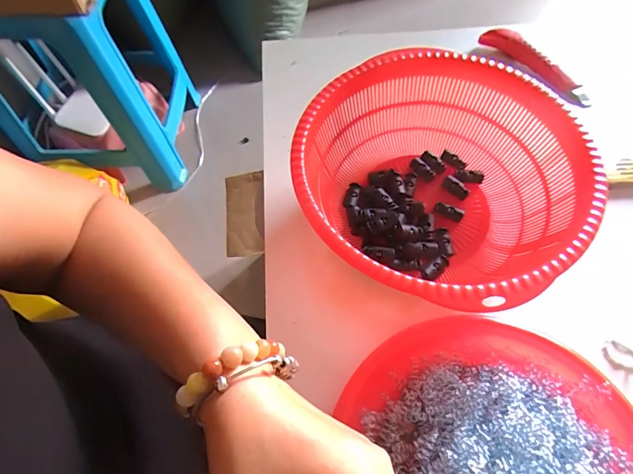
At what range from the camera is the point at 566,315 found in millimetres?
333

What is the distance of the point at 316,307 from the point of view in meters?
0.334

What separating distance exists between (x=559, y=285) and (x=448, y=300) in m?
0.151

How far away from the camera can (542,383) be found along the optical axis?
0.960 ft

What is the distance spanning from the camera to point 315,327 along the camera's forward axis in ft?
1.098

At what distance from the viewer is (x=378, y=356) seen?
31.2 cm

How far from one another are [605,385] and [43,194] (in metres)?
0.397

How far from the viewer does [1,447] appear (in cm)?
14.8

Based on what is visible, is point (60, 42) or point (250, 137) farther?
point (250, 137)

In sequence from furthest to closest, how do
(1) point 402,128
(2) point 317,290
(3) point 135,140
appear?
(3) point 135,140
(1) point 402,128
(2) point 317,290

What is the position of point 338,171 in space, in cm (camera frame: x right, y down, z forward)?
(2.2, -6.5, 38.9)

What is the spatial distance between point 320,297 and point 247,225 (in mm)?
365

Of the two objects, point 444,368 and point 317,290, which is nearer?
point 444,368

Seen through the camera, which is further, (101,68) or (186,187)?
(186,187)

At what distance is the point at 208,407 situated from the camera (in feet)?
0.599

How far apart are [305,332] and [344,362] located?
41mm

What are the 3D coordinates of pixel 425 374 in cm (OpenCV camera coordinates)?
(8.4, 10.6, 30.2)

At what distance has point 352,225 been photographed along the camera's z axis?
35.7 centimetres

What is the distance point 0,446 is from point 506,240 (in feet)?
1.208

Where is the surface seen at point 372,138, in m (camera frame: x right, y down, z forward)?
(0.058, -0.103, 0.409)

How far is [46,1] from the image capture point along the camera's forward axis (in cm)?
52.6

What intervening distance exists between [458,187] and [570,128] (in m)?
0.102

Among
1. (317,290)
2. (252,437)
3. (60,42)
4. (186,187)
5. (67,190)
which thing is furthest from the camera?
(186,187)
